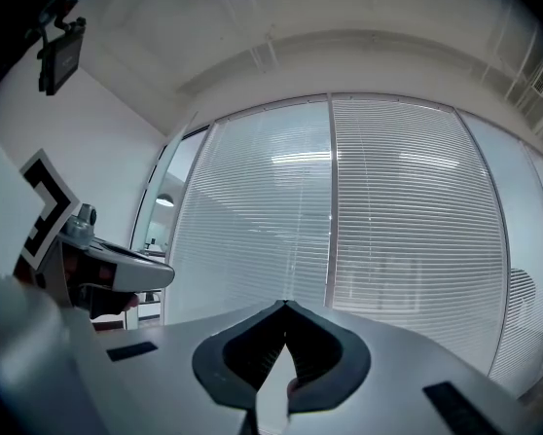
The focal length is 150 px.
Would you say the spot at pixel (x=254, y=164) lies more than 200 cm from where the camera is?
no
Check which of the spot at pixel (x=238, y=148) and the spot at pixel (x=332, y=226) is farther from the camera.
Of the spot at pixel (x=238, y=148) and the spot at pixel (x=332, y=226), the one with the larger depth is the spot at pixel (x=238, y=148).
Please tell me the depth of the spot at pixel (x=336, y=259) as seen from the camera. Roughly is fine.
The spot at pixel (x=336, y=259) has a depth from the camera of 56 cm.
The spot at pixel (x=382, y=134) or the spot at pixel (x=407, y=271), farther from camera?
Of the spot at pixel (x=382, y=134) and the spot at pixel (x=407, y=271), the one with the larger depth is the spot at pixel (x=382, y=134).
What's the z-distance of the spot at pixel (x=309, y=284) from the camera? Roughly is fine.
Looking through the camera, the spot at pixel (x=309, y=284) is about 57 cm away.
